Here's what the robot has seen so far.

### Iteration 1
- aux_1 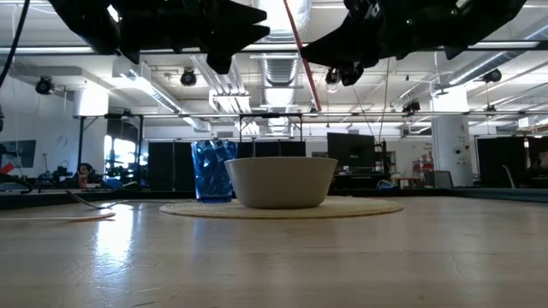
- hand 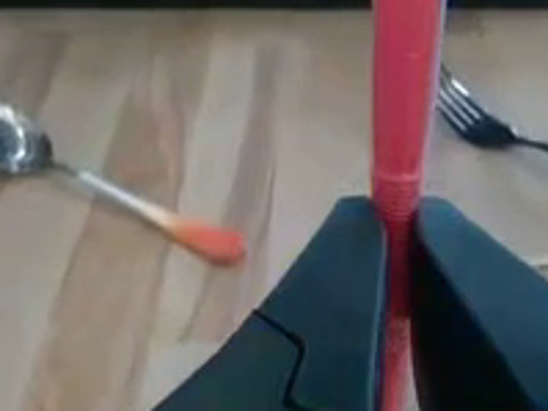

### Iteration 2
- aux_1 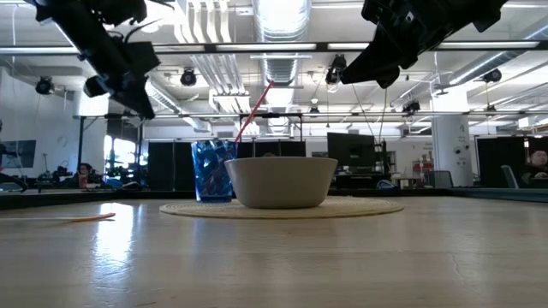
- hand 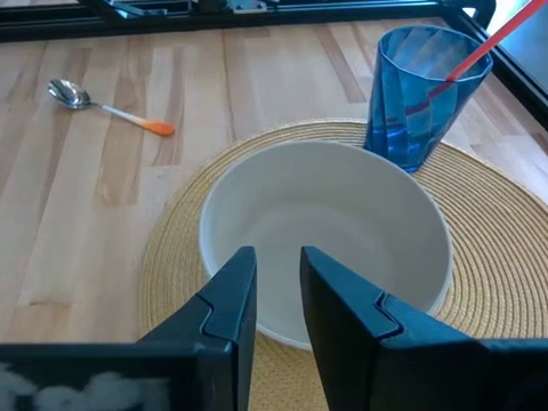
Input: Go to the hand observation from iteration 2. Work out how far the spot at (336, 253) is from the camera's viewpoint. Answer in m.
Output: 0.314 m
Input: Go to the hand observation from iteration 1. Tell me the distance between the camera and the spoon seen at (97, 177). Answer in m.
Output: 0.449 m
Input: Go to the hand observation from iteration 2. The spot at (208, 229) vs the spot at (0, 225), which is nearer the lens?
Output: the spot at (208, 229)
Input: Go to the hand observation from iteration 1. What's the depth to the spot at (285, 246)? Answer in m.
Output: 0.407 m
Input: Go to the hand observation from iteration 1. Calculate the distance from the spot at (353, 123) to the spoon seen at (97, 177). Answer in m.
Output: 0.136 m
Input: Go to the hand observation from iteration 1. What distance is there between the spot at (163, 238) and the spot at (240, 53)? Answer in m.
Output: 0.163 m
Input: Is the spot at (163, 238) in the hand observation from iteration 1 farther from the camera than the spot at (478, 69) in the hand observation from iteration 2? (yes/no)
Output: yes
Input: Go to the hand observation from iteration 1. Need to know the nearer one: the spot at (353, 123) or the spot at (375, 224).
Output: the spot at (375, 224)
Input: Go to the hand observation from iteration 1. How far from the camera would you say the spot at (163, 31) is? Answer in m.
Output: 0.559 m
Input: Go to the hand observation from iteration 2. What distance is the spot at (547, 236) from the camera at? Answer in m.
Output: 0.336 m
